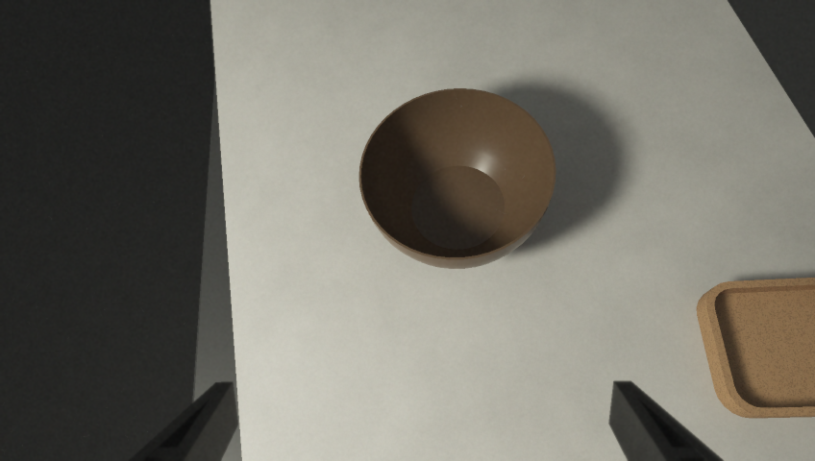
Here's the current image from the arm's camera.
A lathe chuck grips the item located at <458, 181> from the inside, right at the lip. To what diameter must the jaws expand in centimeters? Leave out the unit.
10.1
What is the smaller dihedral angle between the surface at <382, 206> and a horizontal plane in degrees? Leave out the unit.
61
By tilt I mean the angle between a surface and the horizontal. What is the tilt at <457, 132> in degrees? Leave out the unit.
58
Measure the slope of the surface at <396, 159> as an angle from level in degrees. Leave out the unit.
58
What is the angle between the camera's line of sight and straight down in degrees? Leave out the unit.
24
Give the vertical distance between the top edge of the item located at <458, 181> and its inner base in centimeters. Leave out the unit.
4.6
